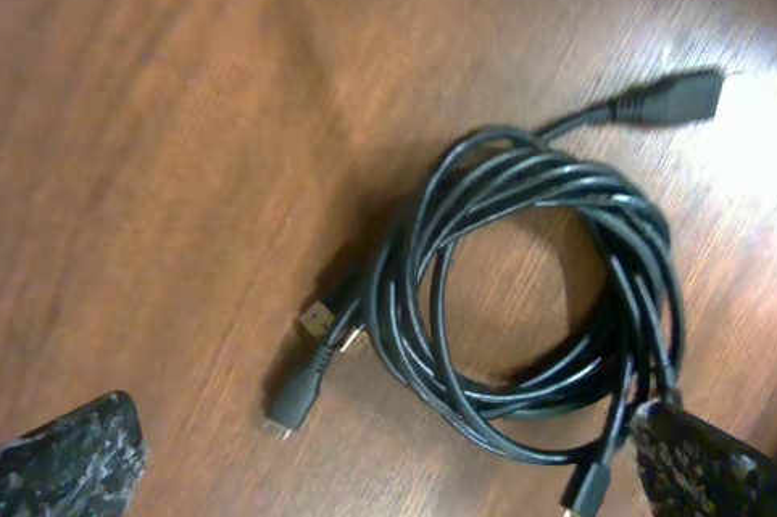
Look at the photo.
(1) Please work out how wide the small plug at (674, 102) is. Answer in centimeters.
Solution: 1.9 cm
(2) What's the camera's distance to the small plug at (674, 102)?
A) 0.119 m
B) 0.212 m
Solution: B
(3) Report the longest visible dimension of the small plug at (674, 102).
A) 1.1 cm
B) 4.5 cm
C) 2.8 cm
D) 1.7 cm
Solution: B
